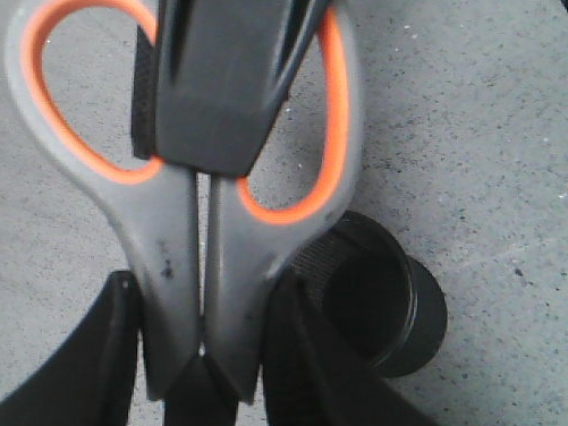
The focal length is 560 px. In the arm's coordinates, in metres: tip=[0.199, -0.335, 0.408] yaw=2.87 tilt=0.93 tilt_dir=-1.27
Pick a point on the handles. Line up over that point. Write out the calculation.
Handles: at (332, 112)
Going straight down, the gripper lands at: (204, 316)
Gap right in the image ≈ 0.032 m
Gap up in the image ≈ 0.039 m
Image right, in the arm's axes = (cos(yaw), sin(yaw)) = (cos(2.87), sin(2.87)) = (-0.963, 0.268)
Image up, in the arm's axes = (-sin(yaw), cos(yaw)) = (-0.268, -0.963)
Move = gap right × image right + gap up × image up = 0.032 × (-0.963, 0.268) + 0.039 × (-0.268, -0.963) = (-0.041, -0.029) m
Target = tip + move = (0.199, -0.335) + (-0.041, -0.029) = (0.158, -0.364) m
Distance to move = √((-0.041)² + (-0.029)²) = 0.050 m
Lined up before the move (within 0.02 m)? 0.050 ≥ 0.02, so no
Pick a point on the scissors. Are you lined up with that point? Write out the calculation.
Scissors: at (184, 249)
Going straight down, the gripper lands at: (204, 316)
Gap right in the image ≈ 0.006 m (measured in the arm's xy plane; from this camera angle, the point appears left of the landing spot)
Gap up in the image ≈ 0.011 m
Image right, in the arm's axes = (cos(yaw), sin(yaw)) = (cos(2.87), sin(2.87)) = (-0.963, 0.268)
Image up, in the arm's axes = (-sin(yaw), cos(yaw)) = (-0.268, -0.963)
Move = gap right × image right + gap up × image up = 0.006 × (-0.963, 0.268) + 0.011 × (-0.268, -0.963) = (-0.009, -0.009) m
Target = tip + move = (0.199, -0.335) + (-0.009, -0.009) = (0.190, -0.344) m
Distance to move = √((-0.009)² + (-0.009)²) = 0.013 m
Lined up (within 0.02 m)? 0.013 < 0.02, so yes
